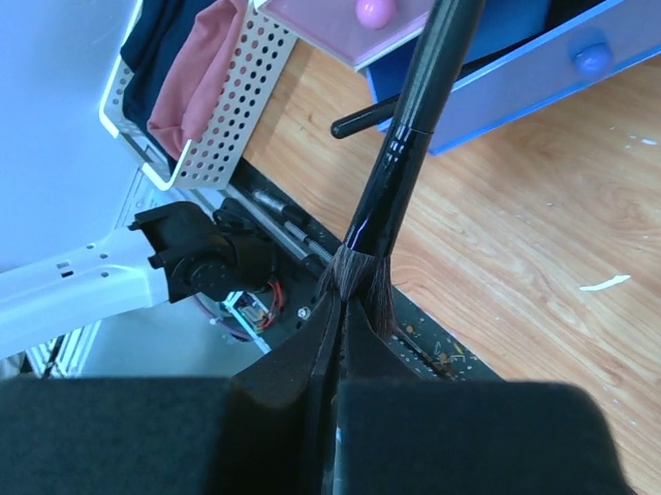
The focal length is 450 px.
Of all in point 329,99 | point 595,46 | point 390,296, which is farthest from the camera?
point 329,99

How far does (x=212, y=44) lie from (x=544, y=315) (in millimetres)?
408

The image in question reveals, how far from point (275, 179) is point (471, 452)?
0.510 metres

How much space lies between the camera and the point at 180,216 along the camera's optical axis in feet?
1.376

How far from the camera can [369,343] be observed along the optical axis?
0.314ft

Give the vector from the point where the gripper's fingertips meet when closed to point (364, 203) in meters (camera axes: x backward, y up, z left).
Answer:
(0.021, 0.031, -0.006)

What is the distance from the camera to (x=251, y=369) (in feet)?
0.279

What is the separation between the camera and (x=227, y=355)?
56.2cm

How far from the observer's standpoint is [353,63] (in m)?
0.255

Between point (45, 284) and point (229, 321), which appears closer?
point (45, 284)

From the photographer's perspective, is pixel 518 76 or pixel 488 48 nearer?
pixel 518 76

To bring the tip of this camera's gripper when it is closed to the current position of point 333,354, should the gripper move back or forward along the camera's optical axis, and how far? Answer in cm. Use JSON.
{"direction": "back", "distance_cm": 5.7}

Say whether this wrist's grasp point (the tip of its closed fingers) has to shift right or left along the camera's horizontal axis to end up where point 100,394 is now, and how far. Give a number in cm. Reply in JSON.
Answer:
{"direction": "left", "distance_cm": 2.1}

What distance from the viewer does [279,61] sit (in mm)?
508

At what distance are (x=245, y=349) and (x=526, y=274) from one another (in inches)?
13.41

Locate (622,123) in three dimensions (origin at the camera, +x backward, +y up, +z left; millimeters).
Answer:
(-311, 92, -215)

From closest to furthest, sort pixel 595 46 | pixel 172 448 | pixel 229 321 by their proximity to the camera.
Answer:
1. pixel 172 448
2. pixel 595 46
3. pixel 229 321

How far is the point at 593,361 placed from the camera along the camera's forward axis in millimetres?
318

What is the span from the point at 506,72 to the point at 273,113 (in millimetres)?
356

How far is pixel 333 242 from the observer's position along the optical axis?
0.486m

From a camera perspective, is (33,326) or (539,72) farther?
(33,326)

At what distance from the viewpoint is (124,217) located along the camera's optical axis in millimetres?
725

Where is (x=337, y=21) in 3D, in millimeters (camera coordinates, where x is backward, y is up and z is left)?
(-217, 112, -4)

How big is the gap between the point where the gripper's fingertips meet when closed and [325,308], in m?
0.027

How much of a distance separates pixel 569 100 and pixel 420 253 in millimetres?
175

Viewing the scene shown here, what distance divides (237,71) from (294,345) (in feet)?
1.455

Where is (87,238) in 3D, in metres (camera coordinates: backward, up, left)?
(-0.718, 0.014, 0.380)
